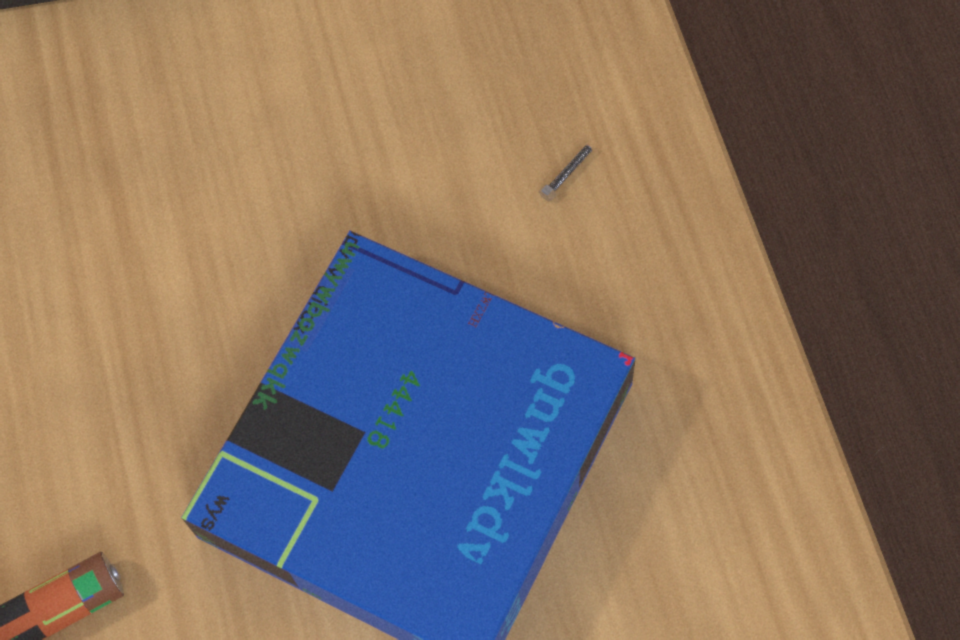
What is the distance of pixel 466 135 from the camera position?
0.51m

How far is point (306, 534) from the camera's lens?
17.25 inches

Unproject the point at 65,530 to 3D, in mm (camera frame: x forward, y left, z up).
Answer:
(466, 121, -61)

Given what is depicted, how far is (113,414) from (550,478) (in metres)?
0.14

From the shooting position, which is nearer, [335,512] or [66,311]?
[335,512]

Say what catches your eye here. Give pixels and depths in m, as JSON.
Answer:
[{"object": "box", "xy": [412, 448], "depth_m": 0.446}]

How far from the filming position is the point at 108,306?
0.49m

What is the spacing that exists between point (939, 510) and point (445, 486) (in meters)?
0.78

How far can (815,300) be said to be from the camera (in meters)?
1.21

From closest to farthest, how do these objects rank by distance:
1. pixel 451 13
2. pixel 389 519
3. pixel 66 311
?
pixel 389 519 < pixel 66 311 < pixel 451 13

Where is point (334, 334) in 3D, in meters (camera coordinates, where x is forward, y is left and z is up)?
(0.461, 0.042, -0.004)

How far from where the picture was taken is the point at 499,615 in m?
0.43

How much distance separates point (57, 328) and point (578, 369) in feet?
0.53

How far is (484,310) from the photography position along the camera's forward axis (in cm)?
46.1

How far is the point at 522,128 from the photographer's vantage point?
0.51 m

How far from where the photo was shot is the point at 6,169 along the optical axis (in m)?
0.51

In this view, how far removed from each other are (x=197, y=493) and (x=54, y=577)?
48mm

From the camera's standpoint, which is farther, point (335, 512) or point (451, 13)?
point (451, 13)
